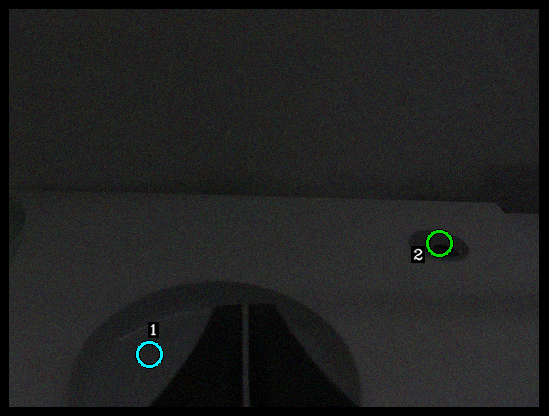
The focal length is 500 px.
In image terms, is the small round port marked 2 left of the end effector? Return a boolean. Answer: False
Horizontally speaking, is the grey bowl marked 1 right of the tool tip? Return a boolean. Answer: False
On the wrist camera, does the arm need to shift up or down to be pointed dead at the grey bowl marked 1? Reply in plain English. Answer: Per the wrist feed, pointing the jaws at the grey bowl marked 1 needs a move down.
